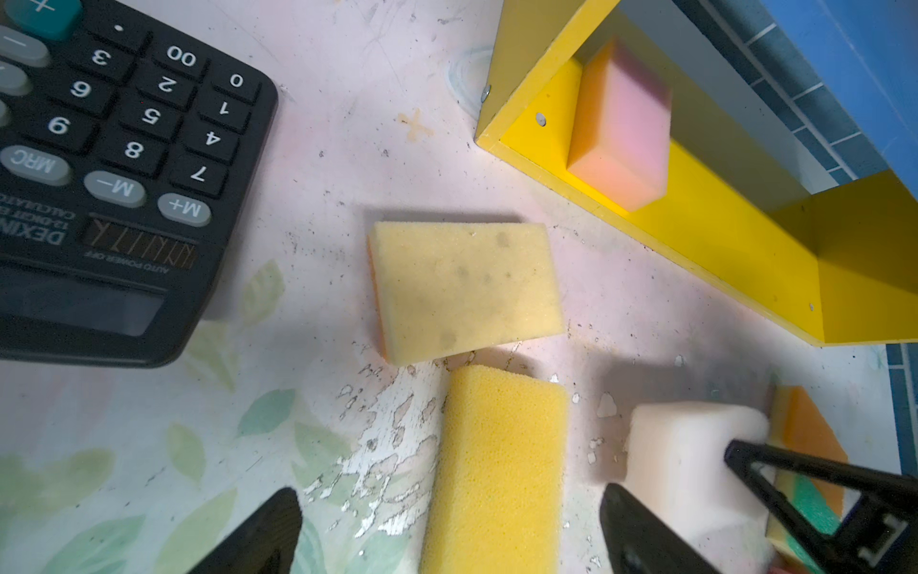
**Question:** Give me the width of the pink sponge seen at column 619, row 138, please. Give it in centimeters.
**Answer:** about 7.3 centimeters

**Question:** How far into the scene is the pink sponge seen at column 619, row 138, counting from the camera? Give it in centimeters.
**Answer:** about 22.5 centimeters

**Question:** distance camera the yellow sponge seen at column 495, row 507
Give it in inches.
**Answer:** about 6.5 inches

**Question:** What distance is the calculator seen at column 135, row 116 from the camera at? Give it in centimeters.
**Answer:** about 12.9 centimeters

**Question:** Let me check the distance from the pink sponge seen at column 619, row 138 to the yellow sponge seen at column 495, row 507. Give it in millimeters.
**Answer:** about 236 millimeters

